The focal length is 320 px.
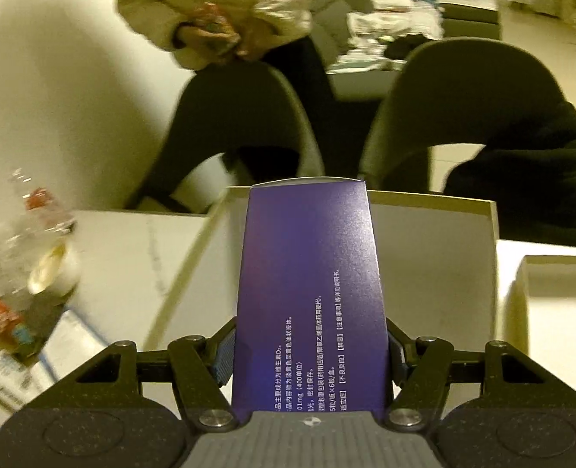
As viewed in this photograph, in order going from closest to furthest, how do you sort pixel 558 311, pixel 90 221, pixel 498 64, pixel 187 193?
pixel 558 311 → pixel 498 64 → pixel 90 221 → pixel 187 193

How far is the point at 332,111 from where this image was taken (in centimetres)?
81.2

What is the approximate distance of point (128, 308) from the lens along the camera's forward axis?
0.407 m

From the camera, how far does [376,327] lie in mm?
104

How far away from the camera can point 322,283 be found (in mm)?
119

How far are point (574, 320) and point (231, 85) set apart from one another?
0.739 metres

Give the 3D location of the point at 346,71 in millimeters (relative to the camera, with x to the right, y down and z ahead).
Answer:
(205, -595, 1065)

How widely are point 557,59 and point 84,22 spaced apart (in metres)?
3.191

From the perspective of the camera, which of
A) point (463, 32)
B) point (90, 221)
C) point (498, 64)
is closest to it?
point (498, 64)

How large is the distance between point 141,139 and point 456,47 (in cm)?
89.2

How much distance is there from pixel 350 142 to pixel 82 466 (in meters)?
1.022

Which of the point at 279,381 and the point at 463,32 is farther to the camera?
the point at 463,32

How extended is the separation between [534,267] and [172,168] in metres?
0.830

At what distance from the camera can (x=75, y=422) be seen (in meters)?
0.047

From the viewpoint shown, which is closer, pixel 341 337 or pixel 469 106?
pixel 341 337

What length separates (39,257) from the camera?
477mm

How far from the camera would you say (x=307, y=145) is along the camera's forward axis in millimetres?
617

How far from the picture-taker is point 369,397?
9.0 cm

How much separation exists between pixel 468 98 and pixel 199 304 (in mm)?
573

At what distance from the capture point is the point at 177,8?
0.537 metres

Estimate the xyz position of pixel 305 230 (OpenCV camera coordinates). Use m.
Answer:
(0.007, -0.001, 0.132)

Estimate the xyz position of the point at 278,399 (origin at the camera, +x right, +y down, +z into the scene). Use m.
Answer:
(-0.004, 0.053, 0.095)

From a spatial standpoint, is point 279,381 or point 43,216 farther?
point 43,216
